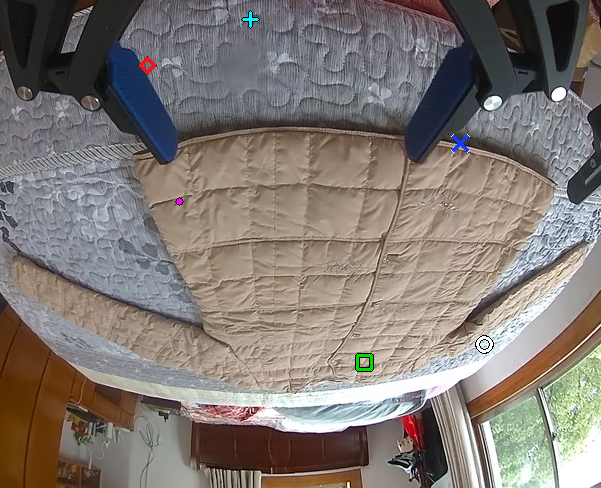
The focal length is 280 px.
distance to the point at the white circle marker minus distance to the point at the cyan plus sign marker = 17.5 in
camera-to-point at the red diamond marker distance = 6.8 in
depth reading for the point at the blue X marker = 9.7 in
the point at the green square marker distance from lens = 20.7 in
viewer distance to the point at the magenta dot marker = 9.7 in
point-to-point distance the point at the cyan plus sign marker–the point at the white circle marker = 32.9 in
